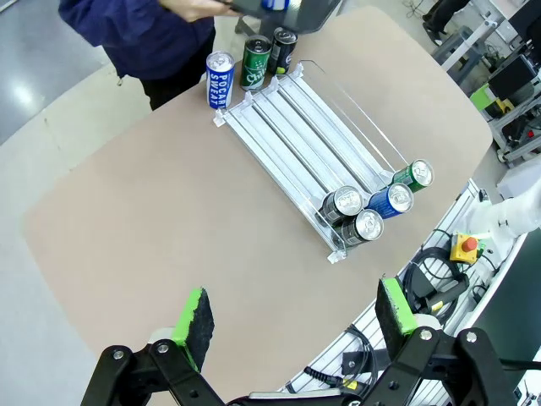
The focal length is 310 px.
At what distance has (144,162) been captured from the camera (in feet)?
1.87

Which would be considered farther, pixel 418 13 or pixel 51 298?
pixel 418 13

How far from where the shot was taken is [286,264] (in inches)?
22.56

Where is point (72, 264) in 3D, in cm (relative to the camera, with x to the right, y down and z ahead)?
(-38.2, 11.2, 50.0)

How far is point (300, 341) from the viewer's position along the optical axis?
54.2cm

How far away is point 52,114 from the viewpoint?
1421 mm

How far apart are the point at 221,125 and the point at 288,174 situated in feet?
0.57

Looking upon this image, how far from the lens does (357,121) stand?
679 mm

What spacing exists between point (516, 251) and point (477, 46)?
1.85m

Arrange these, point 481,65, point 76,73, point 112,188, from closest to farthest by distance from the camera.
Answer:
1. point 112,188
2. point 76,73
3. point 481,65

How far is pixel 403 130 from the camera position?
2.298 ft

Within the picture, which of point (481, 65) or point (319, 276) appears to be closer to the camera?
point (319, 276)

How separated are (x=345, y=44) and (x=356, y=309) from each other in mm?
672

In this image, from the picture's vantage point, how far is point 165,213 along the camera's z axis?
1.821ft

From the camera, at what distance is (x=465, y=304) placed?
0.77 meters

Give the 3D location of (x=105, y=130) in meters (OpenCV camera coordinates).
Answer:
(-0.889, -0.408, 1.456)

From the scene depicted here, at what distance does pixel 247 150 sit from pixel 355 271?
12.97 inches

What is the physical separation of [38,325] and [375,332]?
153.2cm

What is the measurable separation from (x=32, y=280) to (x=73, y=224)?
112.4cm

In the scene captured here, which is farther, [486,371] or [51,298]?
[51,298]

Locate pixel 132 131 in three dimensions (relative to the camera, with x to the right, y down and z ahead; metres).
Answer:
(-0.286, -0.155, 0.580)

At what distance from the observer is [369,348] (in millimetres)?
672

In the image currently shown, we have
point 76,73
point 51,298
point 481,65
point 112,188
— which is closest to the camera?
point 112,188
